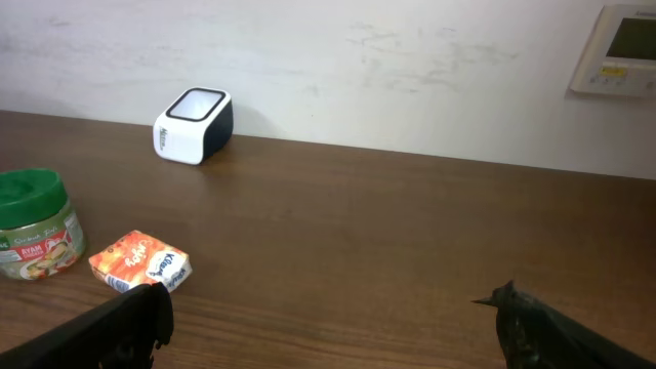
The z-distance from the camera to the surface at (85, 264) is 12.8 inches.
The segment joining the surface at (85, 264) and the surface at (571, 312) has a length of 18.8 inches.
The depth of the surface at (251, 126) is 24.8 inches.
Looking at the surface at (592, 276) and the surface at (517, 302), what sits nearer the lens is the surface at (517, 302).
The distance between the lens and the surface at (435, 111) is 22.7 inches.
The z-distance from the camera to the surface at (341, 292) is 12.5 inches.
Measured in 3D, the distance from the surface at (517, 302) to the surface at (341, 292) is 9.7 inches.
